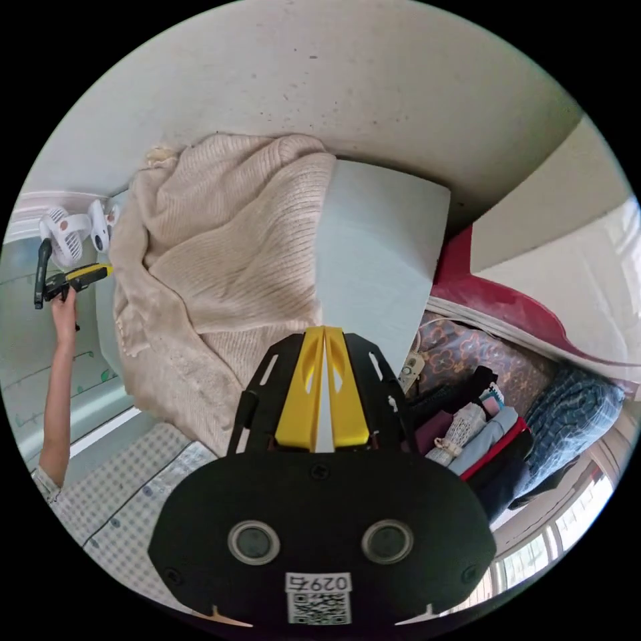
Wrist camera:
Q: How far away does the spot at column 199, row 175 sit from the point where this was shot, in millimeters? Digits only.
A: 182
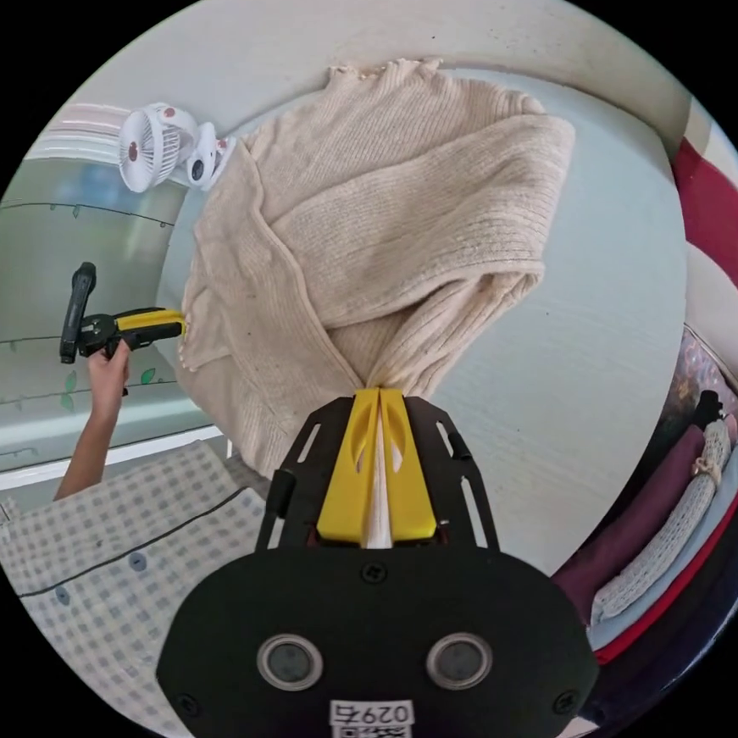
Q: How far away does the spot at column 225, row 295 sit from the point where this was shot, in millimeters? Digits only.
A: 240
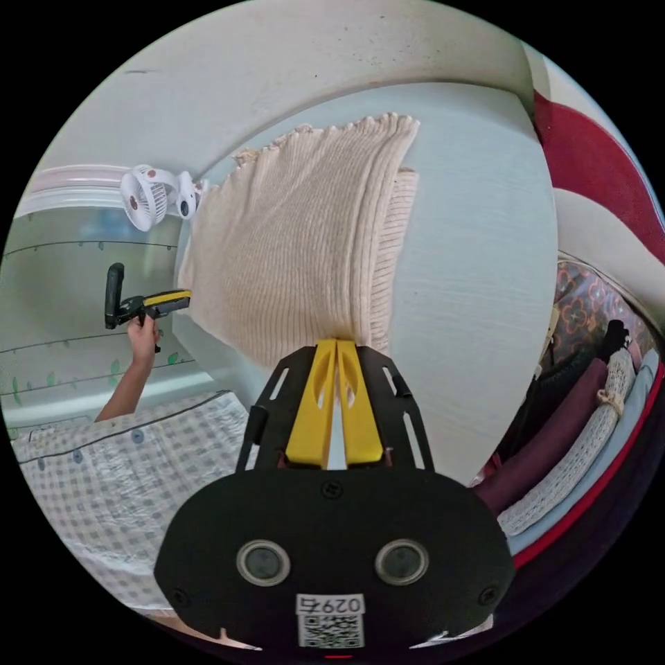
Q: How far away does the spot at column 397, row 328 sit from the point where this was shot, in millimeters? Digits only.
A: 162
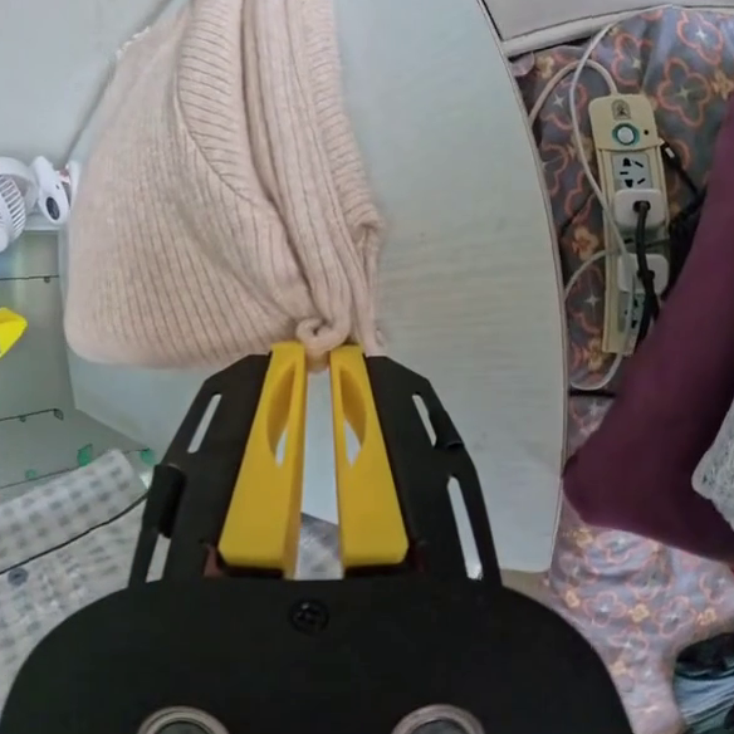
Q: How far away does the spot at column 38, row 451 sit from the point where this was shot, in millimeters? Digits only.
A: 559
